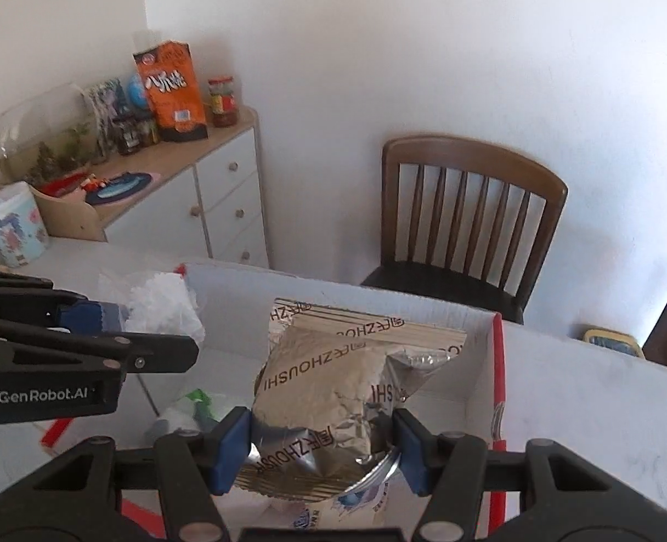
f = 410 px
Q: Pick the nearer of the spot at pixel <304, 268> and the spot at pixel <187, 491>. Tell me briefly.
A: It's the spot at pixel <187, 491>.
Q: Need the farther of the spot at pixel <343, 18> and the spot at pixel <5, 237> from the camera. Tell me briefly.
A: The spot at pixel <343, 18>, I'd say.
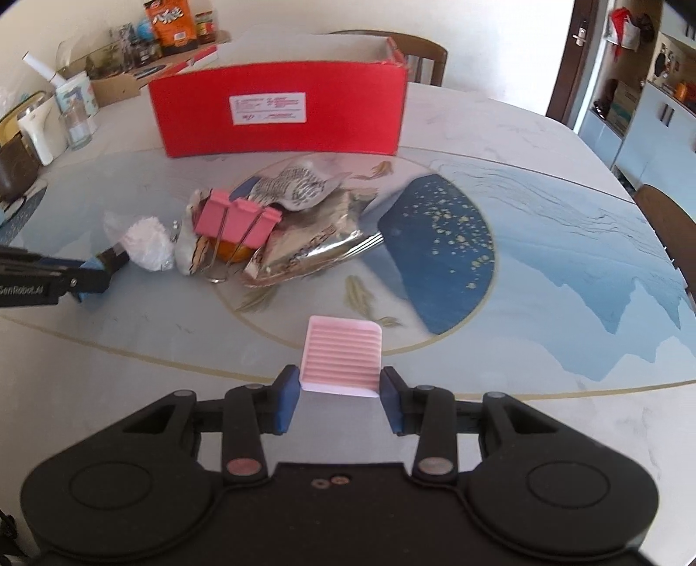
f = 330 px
Q: Pick the nearer of the spot at pixel <105, 198> and the spot at pixel <194, 223>. Tell me briefly.
A: It's the spot at pixel <194, 223>.
Q: Need the farther of the spot at pixel <193, 332> and the spot at pixel <340, 19> from the camera. Tell me briefly.
A: The spot at pixel <340, 19>, I'd say.
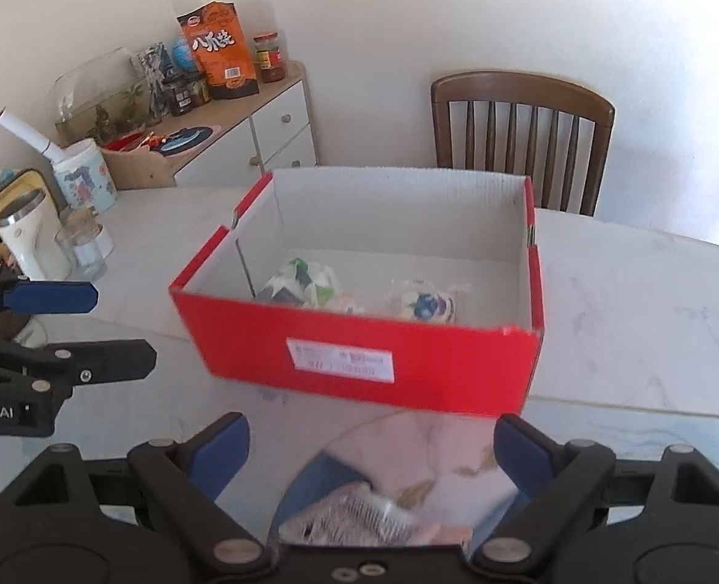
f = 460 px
Q: Pick the nearer of the spot at pixel <564, 419> and the spot at pixel <362, 250>. Tell me briefly.
A: It's the spot at pixel <564, 419>.
Q: Need the farther of the spot at pixel <180, 200> and the spot at pixel <122, 44> from the camera. Tell me briefly.
A: The spot at pixel <122, 44>, I'd say.
